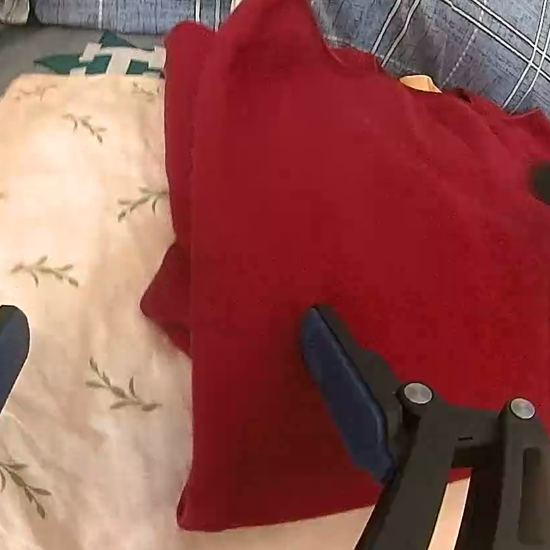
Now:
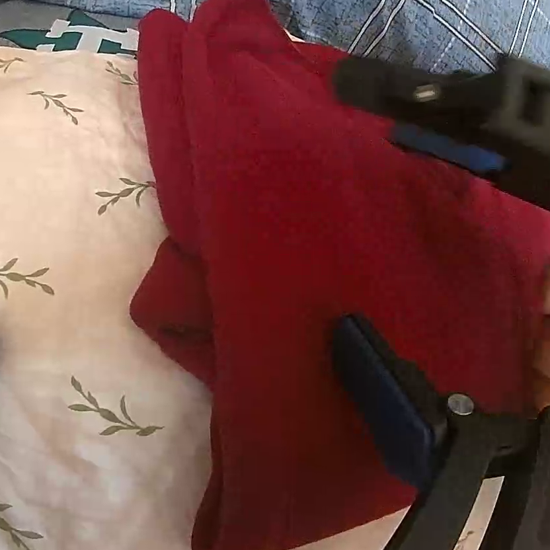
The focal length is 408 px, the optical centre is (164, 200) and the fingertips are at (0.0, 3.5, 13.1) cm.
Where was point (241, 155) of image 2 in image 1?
[240, 164]
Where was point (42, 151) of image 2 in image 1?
[71, 166]
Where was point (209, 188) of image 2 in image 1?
[206, 196]
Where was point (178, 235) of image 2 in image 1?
[182, 239]
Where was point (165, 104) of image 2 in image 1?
[184, 118]
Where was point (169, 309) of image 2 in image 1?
[173, 303]
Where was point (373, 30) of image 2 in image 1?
[394, 28]
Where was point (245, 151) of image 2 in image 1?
[245, 160]
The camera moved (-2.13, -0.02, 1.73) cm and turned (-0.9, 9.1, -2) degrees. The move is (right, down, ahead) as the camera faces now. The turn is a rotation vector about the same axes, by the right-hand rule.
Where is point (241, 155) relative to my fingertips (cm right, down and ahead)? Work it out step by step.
Match in image 1: (240, 164)
Lens distortion: small
Corrected for the turn = (240, 164) rotated by (0.9, -9.1, 2) degrees = (176, 160)
Parallax in x = 176 - 241 = -65 px
Pixels from centre = 176 - 164 = 12 px
Depth = (focal length · move right - pixels from centre · move ahead) / parallax = (408 · (-2.13) - 12 · 1.73) / (-65) = (-869.04 - 20.76) / (-65) = -889.8 / (-65) = 13.7 cm
Right of the camera = (x - centre x) · depth / focal length = (241 - 164) · 13.7 / 408 = 2.6 cm
Down from the camera = (y - centre y) · depth / focal length = (155 - 200) · 13.7 / 408 = -1.5 cm
From the fingertips = (right, down, depth) - fingertips = (2.6, -1.5, 13.7) - (0.0, 3.5, 13.1) = (2.6, -5.0, 0.6) cm
Would the fingertips close on that exact spot? no
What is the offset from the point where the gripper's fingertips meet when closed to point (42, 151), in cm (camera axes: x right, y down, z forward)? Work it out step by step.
Match in image 1: (71, 166)
Lens distortion: small
Corrected for the turn = (71, 166) rotated by (0.9, -9.1, 2) degrees = (1, 153)
Parallax in x = 1 - 42 = -41 px
Pixels from centre = 1 - 164 = -163 px
Depth = (focal length · move right - pixels from centre · move ahead) / parallax = (408 · (-2.13) - (-163) · 1.73) / (-41) = (-869.04 - (-281.99)) / (-41) = -587.05 / (-41) = 14.3 cm
Right of the camera = (x - centre x) · depth / focal length = (42 - 164) · 14.3 / 408 = -4.3 cm
Down from the camera = (y - centre y) · depth / focal length = (151 - 200) · 14.3 / 408 = -1.7 cm
From the fingertips = (right, down, depth) - fingertips = (-4.3, -1.7, 14.3) - (0.0, 3.5, 13.1) = (-4.3, -5.2, 1.2) cm
Would the fingertips close on that exact spot? no
